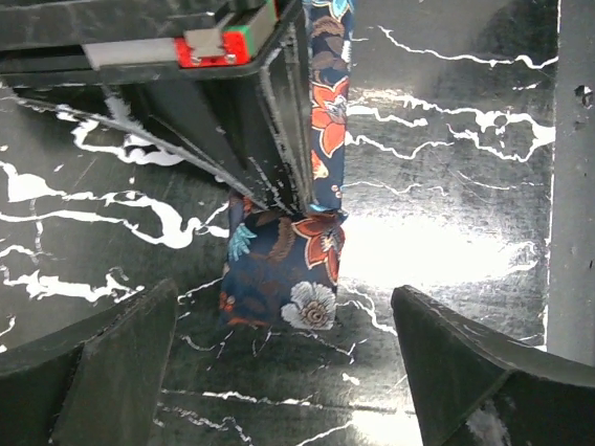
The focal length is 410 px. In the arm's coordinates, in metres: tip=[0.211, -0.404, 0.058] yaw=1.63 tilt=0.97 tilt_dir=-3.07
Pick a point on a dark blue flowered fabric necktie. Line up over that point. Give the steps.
Dark blue flowered fabric necktie: at (283, 265)
Going straight down, the gripper lands at: (289, 294)
Error right in the image ≈ -0.002 m
Error up in the image ≈ 0.012 m
Image right, in the arm's axes = (cos(yaw), sin(yaw)) = (cos(1.63), sin(1.63)) = (-0.059, 0.998)
Image up, in the arm's axes = (-sin(yaw), cos(yaw)) = (-0.998, -0.059)
Move = error right × image right + error up × image up = -0.002 × (-0.059, 0.998) + 0.012 × (-0.998, -0.059) = (-0.012, -0.003) m
Target = tip + move = (0.211, -0.404) + (-0.012, -0.003) = (0.199, -0.407) m
Distance to move = √((-0.012)² + (-0.003)²) = 0.012 m
Lined up before moving (within 0.02 m)? 0.012 < 0.02, so yes
